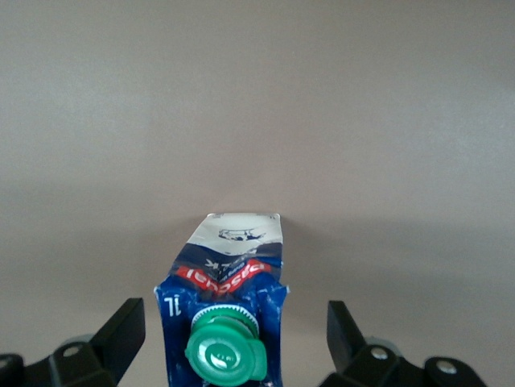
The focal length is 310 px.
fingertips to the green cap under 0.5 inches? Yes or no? No.
